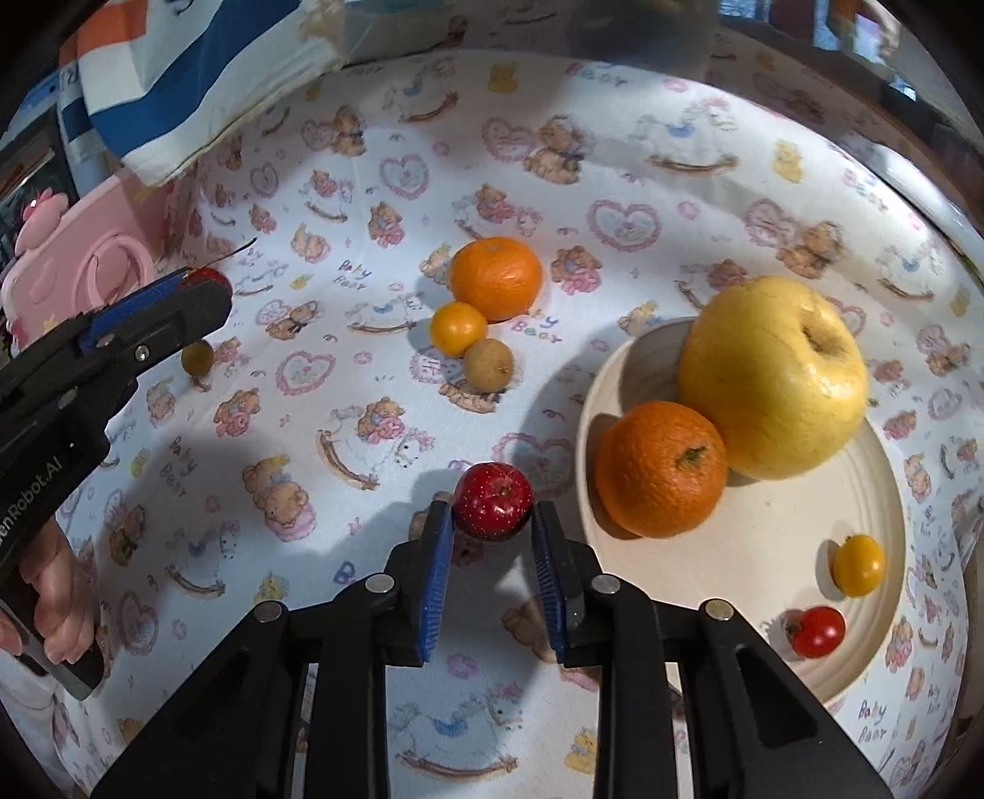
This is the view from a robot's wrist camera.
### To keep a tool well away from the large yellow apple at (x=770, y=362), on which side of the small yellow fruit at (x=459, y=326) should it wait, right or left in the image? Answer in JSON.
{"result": "left"}

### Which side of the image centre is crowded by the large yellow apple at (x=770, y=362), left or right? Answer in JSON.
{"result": "right"}

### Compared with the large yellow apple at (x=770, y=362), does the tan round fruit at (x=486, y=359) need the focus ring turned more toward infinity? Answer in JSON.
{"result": "yes"}

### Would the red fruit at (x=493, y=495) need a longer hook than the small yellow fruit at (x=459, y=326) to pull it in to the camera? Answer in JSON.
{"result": "no"}

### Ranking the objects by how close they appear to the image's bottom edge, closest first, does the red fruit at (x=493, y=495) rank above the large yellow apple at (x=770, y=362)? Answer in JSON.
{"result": "yes"}

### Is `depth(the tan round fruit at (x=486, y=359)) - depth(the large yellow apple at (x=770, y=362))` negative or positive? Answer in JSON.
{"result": "positive"}

